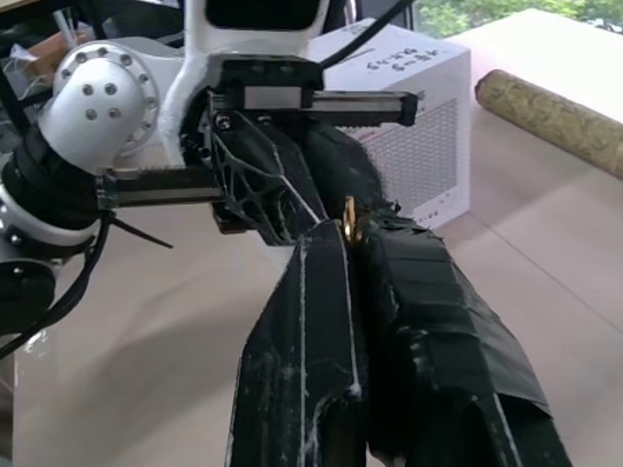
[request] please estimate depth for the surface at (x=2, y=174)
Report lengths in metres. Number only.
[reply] 0.28
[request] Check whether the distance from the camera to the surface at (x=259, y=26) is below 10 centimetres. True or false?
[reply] False.
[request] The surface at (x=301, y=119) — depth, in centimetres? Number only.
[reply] 18
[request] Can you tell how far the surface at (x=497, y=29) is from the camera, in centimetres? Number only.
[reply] 73
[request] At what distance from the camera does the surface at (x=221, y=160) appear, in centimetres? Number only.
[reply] 16
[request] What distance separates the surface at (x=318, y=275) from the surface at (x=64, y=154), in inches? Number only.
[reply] 9
